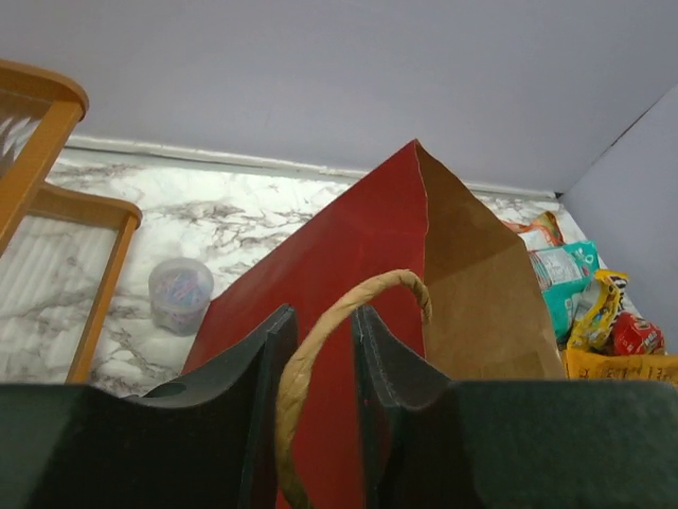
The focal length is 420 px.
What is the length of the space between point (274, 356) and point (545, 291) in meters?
0.511

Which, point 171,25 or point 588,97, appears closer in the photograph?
point 171,25

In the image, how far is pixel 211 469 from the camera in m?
0.059

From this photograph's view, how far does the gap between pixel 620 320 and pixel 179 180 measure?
23.66 inches

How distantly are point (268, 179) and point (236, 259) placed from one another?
0.504 ft

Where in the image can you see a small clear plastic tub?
[180,292]

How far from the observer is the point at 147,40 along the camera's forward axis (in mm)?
453

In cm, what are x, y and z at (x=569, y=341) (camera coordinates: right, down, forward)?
(29.1, 10.5, 52.9)

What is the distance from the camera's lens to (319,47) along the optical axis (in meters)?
0.506

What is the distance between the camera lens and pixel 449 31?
53.0cm

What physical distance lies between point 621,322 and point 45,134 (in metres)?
0.650

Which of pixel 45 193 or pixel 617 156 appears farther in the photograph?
pixel 617 156

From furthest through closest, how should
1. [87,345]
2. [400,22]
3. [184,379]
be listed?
[400,22] > [87,345] > [184,379]

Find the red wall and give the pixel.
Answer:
(339,233)

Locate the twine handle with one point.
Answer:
[350,309]

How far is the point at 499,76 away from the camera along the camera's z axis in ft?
1.990

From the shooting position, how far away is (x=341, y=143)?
0.638 meters

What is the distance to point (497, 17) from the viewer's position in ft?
1.742

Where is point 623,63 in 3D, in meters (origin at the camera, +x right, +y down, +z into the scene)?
(0.440, -0.309, 0.645)

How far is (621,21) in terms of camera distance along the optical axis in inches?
22.90
